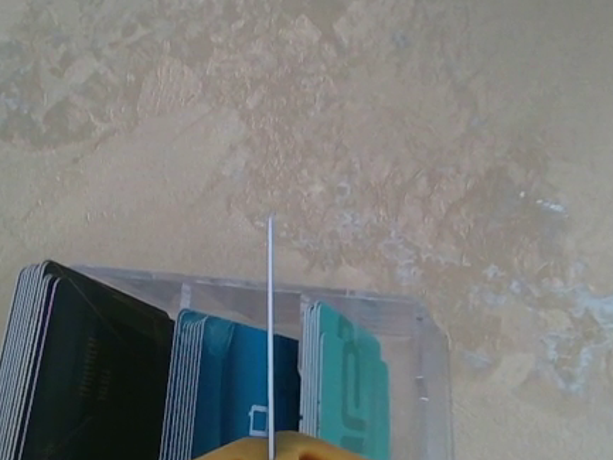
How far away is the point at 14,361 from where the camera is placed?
120mm

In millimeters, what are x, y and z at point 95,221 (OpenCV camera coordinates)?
(-87, -4, 222)

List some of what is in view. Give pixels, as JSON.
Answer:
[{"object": "clear box", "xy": [432, 394]}]

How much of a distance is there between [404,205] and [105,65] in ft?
0.494

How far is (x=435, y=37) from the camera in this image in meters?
0.258

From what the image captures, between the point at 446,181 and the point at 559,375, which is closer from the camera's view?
the point at 559,375

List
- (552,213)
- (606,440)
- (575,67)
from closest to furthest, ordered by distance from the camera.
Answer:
(606,440)
(552,213)
(575,67)

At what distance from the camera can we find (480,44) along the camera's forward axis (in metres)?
0.256

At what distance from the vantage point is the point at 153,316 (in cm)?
15.9

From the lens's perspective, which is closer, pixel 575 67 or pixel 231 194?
pixel 231 194

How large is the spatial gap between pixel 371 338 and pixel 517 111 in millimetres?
125

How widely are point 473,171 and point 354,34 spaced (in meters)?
0.085

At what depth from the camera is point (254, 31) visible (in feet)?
0.852

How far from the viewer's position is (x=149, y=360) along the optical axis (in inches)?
6.00

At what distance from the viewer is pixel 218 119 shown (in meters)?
0.241

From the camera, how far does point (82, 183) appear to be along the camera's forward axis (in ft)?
0.751

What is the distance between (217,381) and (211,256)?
0.079 meters

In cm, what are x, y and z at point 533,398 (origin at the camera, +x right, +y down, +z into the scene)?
(7.9, 5.9, 19.5)
